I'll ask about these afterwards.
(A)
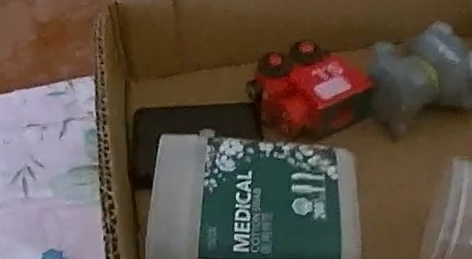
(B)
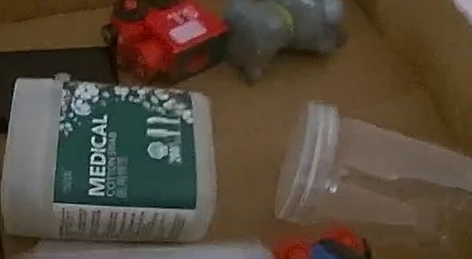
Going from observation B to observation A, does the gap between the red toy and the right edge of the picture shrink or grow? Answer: shrink
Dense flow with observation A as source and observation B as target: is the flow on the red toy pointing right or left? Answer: left
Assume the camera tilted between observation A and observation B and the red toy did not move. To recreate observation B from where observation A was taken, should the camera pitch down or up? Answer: down
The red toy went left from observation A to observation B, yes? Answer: yes
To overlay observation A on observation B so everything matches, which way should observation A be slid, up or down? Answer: up
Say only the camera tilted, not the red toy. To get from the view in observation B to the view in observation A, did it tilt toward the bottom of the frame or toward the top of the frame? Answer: toward the top of the frame
